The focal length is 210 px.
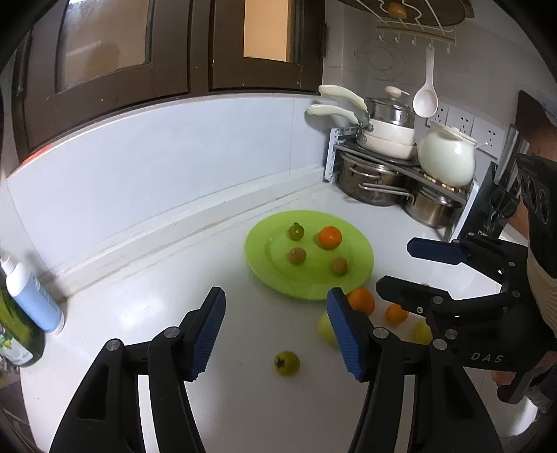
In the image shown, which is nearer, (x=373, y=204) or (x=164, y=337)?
(x=164, y=337)

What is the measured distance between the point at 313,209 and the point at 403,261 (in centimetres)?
23.5

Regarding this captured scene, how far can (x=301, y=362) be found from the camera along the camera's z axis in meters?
0.221

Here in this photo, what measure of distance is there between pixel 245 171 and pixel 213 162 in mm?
82

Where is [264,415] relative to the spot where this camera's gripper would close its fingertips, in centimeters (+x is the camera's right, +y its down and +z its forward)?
(-1.2, 15.5, 3.8)

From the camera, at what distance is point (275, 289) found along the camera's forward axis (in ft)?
0.941

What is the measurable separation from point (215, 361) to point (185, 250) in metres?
0.216

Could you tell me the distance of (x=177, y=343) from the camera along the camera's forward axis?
0.222 feet

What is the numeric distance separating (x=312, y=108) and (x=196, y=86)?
0.260 meters

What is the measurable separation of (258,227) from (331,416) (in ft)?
1.072

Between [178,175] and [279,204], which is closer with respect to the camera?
[178,175]

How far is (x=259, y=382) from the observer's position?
20.0 centimetres

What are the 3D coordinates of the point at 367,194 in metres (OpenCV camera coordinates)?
(0.234, -0.106, 0.507)

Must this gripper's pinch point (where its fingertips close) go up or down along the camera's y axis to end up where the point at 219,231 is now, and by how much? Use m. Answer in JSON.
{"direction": "up", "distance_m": 0.043}

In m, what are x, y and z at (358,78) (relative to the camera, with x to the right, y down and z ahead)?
(0.242, -0.465, 0.472)

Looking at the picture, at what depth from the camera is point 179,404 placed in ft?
0.136

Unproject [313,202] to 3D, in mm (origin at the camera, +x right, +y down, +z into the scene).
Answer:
(91, -82, 517)

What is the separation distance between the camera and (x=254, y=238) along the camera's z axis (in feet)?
1.217

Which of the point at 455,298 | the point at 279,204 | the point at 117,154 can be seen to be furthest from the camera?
the point at 279,204

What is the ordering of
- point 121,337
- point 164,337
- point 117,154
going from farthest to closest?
point 117,154 → point 121,337 → point 164,337

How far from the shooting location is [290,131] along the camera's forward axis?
1.511ft

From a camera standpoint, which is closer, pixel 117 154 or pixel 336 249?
pixel 117 154

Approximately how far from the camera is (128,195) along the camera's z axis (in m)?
0.289

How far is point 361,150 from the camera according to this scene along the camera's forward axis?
482 mm

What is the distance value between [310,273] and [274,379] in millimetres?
173

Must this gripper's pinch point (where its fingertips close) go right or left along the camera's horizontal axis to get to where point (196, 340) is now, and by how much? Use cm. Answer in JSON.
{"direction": "left", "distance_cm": 3.1}

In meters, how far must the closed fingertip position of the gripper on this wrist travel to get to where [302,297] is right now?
0.159
